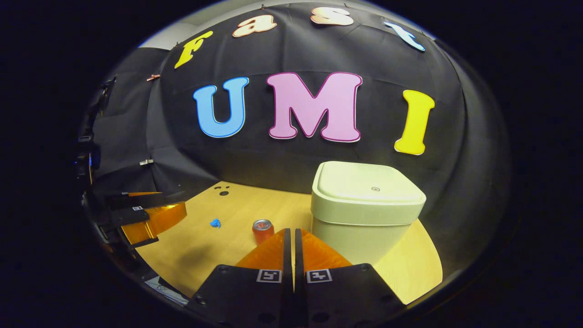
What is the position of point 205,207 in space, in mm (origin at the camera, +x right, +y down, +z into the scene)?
(-440, 221, 631)

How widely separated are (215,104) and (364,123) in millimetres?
634

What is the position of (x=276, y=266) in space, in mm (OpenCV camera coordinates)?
(-10, 74, 77)

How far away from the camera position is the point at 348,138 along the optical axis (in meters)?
0.501

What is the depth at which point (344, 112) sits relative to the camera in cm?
45.6

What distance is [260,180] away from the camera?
2.514 feet

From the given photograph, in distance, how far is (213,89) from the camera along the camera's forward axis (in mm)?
499

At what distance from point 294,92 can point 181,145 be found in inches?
30.34

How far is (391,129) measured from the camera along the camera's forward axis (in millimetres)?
434

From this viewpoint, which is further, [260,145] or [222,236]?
[260,145]

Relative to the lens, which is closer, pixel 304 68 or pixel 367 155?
pixel 304 68

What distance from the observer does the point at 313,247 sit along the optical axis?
10.5cm

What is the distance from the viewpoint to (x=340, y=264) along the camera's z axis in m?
0.076

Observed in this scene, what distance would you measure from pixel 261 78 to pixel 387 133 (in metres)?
0.537

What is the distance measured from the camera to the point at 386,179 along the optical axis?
0.233 metres

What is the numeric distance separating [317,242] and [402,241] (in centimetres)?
45.7

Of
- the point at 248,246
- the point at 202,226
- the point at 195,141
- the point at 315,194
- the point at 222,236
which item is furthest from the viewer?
the point at 195,141

